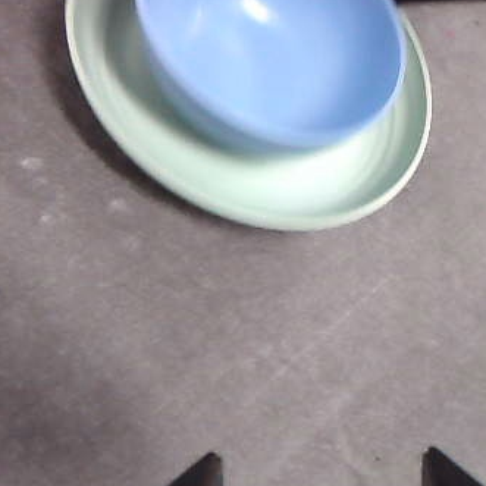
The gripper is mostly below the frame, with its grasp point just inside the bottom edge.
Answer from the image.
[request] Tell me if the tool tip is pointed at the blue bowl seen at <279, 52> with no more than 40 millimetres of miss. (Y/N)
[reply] N
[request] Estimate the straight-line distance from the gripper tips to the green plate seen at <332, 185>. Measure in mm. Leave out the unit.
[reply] 286
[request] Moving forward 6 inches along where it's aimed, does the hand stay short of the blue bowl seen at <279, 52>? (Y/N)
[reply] Y
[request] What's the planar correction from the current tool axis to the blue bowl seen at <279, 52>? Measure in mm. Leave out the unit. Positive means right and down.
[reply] [-28, -76]
